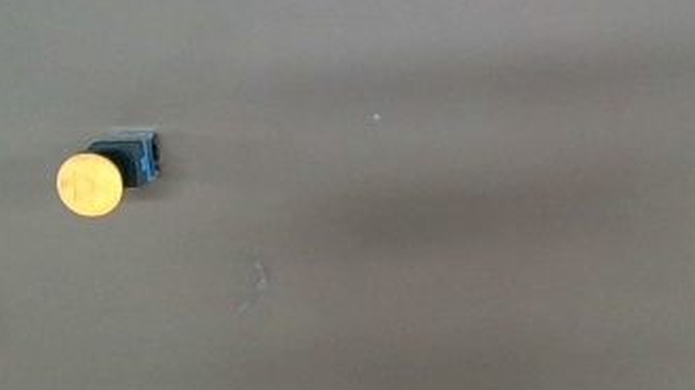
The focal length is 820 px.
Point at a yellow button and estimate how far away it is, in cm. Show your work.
Pixel: (87, 178)
Opposite edges: (57, 184), (121, 184)
Apparent size = 121 - 57 = 64 px
Physical size ~ 3.7 cm
Depth = focal length * physical size / apparent size = 820 * 3.7 / 64 = 47.4 cm
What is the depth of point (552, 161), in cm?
55.0
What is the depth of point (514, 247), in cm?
56.5
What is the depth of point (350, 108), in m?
0.544
